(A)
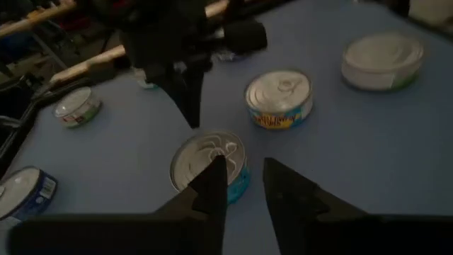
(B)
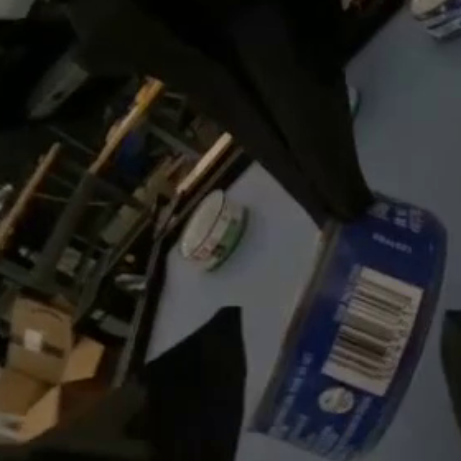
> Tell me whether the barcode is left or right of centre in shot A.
left
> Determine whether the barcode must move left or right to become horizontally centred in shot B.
left
